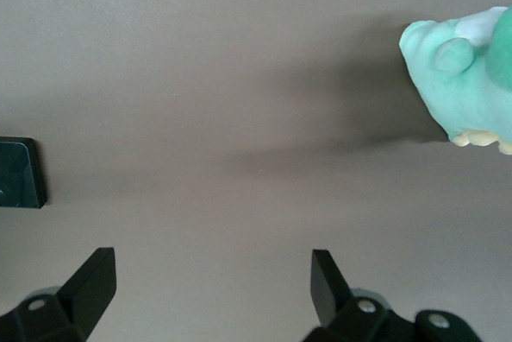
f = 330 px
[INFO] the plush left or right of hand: Right
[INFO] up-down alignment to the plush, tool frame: 10.6 cm up
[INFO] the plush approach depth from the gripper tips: 8.8 cm
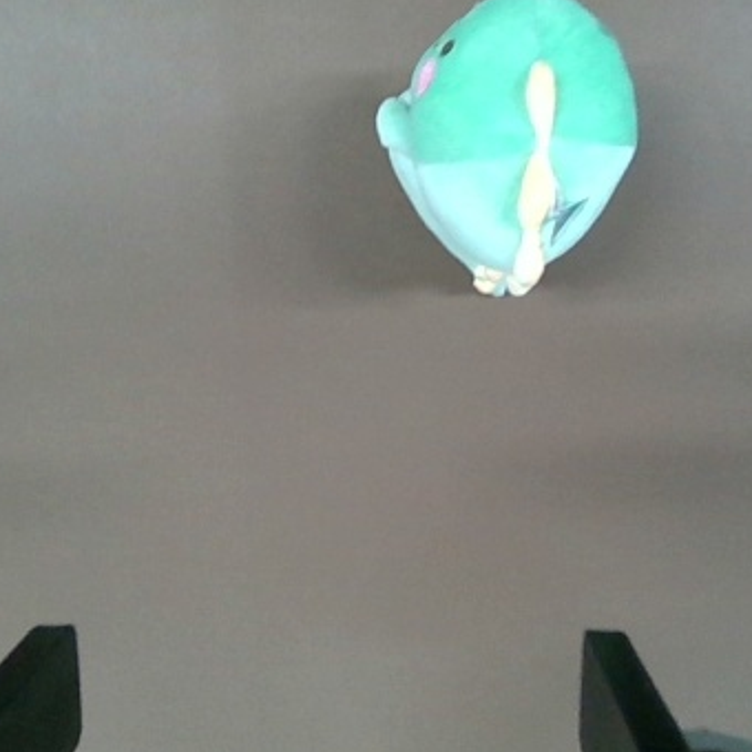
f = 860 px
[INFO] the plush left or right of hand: Right
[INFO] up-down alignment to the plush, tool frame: 12.1 cm up
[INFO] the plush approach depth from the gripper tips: 20.8 cm
